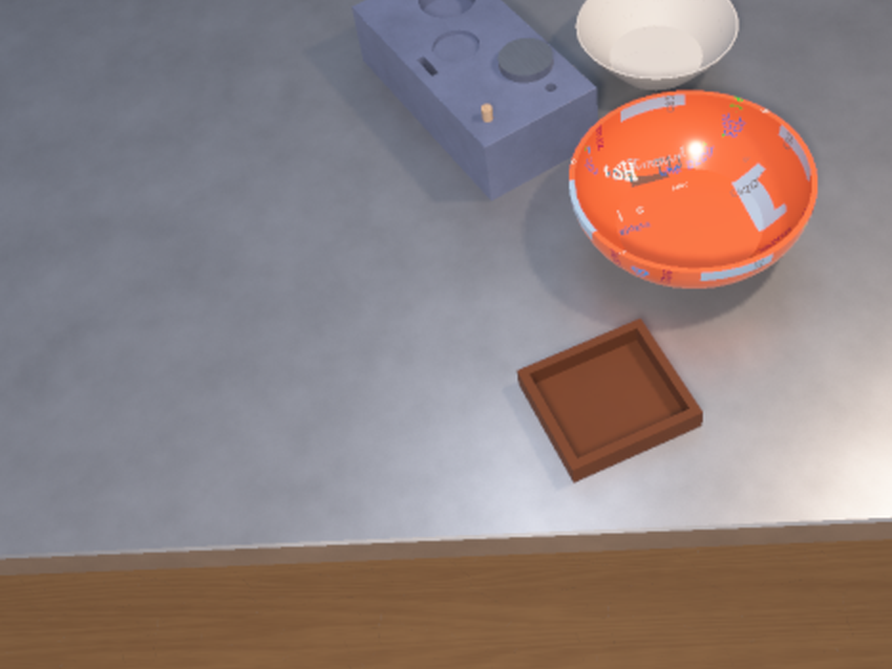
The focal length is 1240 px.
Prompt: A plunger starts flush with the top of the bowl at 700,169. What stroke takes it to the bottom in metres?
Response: 0.054 m

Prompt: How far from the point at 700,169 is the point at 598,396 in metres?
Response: 0.234 m

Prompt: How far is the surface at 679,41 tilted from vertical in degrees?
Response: 89°

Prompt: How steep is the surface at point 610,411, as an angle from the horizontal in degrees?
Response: 0°

